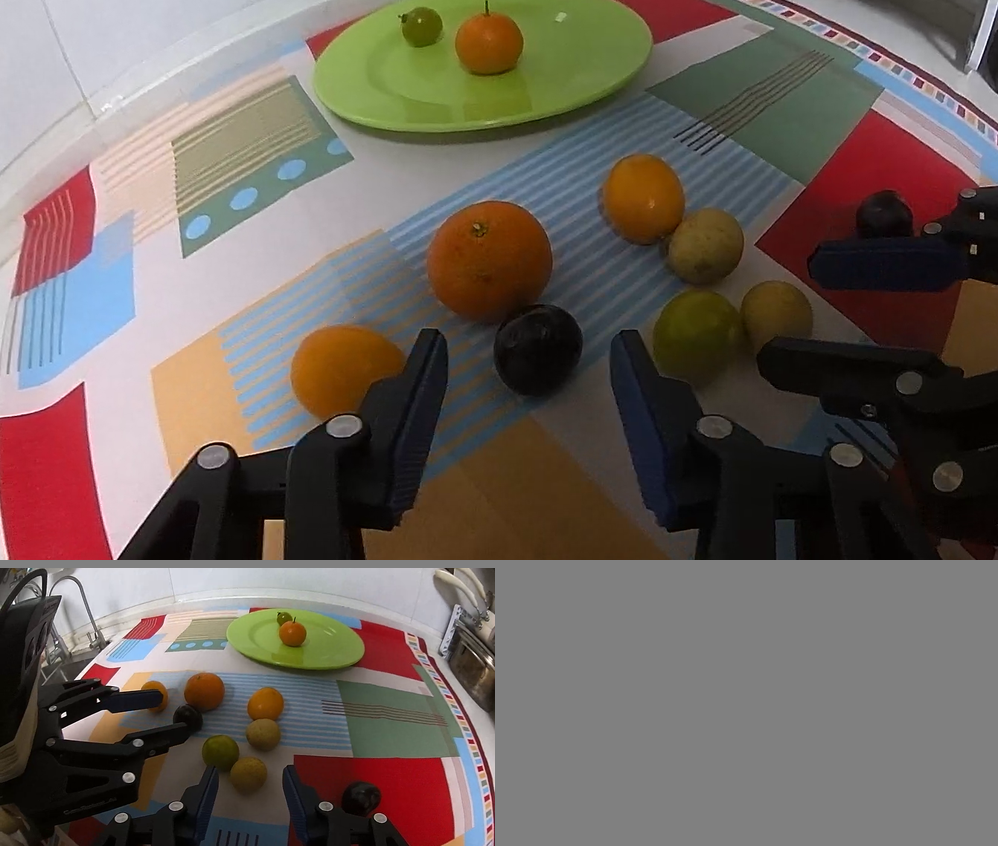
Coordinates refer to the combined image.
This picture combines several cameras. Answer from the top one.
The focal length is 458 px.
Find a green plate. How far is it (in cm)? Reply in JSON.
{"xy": [579, 55], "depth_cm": 26.9}
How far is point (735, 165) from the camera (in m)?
0.204
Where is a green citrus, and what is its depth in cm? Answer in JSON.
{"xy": [698, 338], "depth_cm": 12.3}
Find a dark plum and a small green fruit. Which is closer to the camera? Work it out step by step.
Dark plum: pixel (538, 349), depth ≈ 12.4 cm
Small green fruit: pixel (421, 25), depth ≈ 28.4 cm
Depths: 12.4 < 28.4
Closer: dark plum
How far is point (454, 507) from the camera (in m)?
0.110
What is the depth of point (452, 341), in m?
0.149
